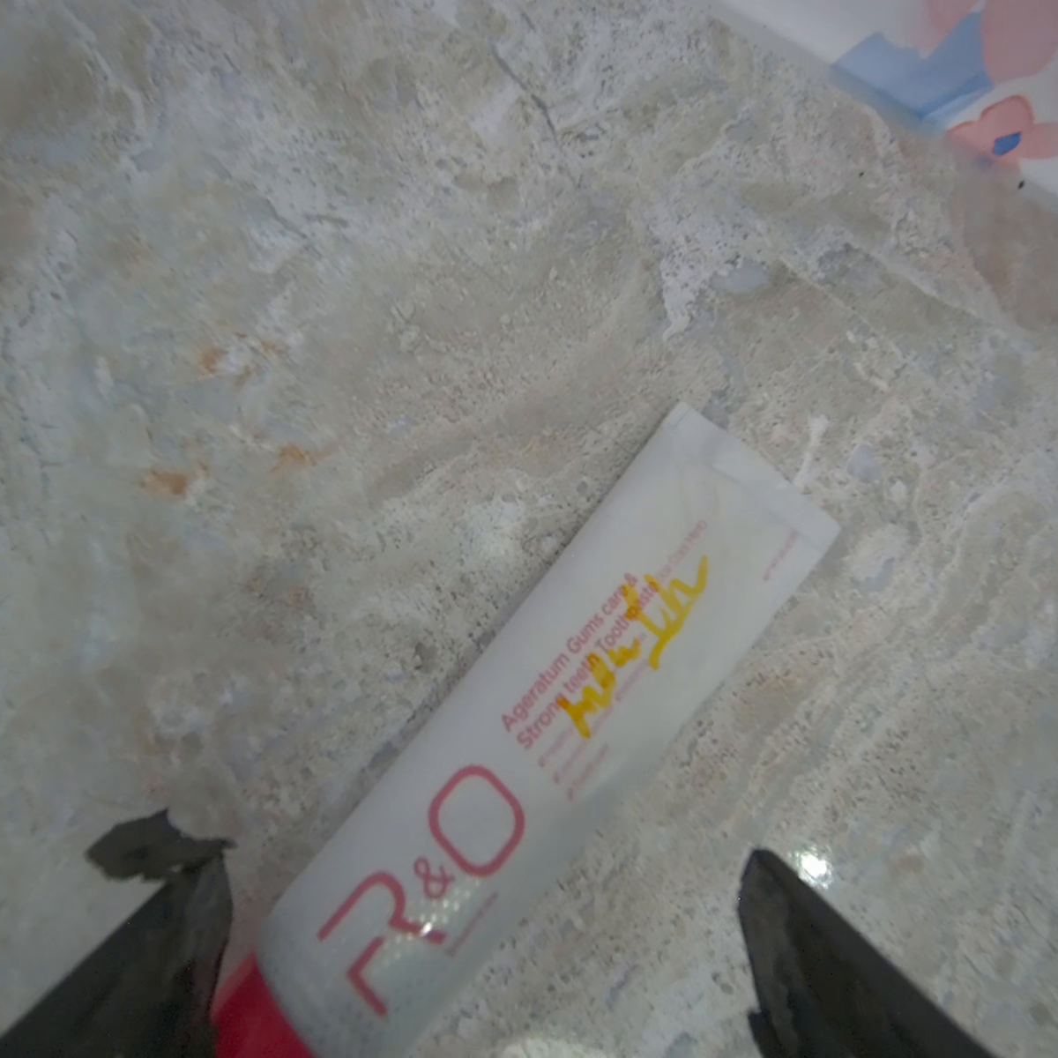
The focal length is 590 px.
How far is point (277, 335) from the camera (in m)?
0.137
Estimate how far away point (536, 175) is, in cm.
16.1
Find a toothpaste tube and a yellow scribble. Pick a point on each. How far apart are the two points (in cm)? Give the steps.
Toothpaste tube: pixel (551, 732), depth ≈ 12.6 cm
Yellow scribble: pixel (645, 642), depth ≈ 14.0 cm
Difference across the image ≈ 2.8 cm
Depth difference = 14.0 - 12.6 = 1.4 cm
Total distance = √(difference across the image² + depth difference²) = √(2.8² + 1.4²) = 3.1 cm
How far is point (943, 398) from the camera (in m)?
0.177
